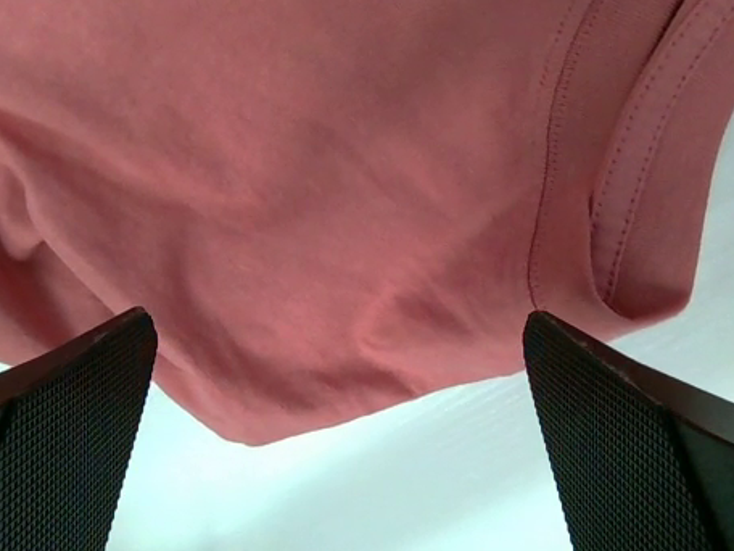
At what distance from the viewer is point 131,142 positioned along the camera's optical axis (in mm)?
191

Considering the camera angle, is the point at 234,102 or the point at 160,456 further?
the point at 160,456

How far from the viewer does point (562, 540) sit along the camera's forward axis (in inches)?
10.69

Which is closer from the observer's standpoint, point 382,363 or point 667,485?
point 667,485

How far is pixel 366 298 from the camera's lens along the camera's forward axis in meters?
0.22

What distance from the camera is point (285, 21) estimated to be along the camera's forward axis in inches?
6.66

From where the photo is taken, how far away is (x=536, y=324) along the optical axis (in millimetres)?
144

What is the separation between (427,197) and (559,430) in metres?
0.09

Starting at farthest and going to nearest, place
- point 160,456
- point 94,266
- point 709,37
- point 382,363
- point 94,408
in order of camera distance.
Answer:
point 160,456, point 382,363, point 94,266, point 709,37, point 94,408

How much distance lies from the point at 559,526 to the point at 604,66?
0.19 meters

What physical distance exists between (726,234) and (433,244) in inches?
3.46

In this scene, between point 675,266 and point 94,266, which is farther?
point 94,266

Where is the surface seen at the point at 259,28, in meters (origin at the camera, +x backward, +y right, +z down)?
(-0.171, -0.030, -0.069)

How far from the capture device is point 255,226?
201 mm

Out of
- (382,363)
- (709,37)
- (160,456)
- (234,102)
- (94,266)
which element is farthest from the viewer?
(160,456)

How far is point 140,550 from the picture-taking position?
0.31 metres

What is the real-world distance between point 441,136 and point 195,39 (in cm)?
7.6

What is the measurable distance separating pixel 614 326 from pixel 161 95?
5.75 inches

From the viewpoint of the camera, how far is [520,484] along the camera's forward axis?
257mm

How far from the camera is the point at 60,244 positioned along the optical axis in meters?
0.20

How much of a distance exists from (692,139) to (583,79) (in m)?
0.03

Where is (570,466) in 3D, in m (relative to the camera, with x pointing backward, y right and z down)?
(-0.122, 0.039, 0.036)

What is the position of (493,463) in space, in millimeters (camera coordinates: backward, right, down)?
(-252, 49, 73)
